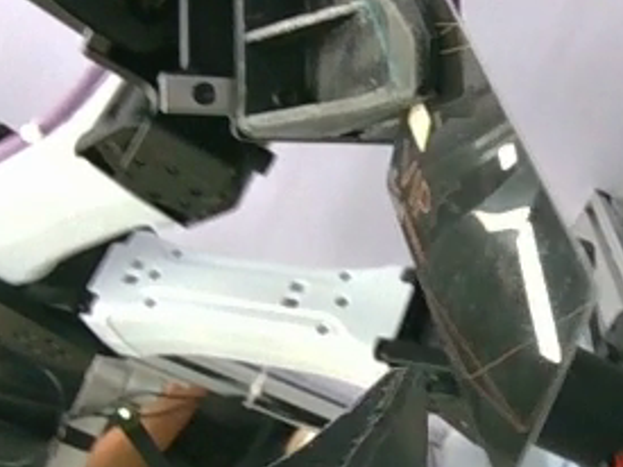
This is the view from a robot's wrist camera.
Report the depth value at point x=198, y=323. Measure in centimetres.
57.1 centimetres.
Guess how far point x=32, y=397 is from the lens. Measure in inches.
36.8 inches.
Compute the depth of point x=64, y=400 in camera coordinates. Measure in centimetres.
93.6 centimetres.
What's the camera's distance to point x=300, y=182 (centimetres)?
83.1 centimetres.
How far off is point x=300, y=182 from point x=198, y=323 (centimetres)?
28.1 centimetres.
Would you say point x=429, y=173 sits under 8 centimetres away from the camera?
No.
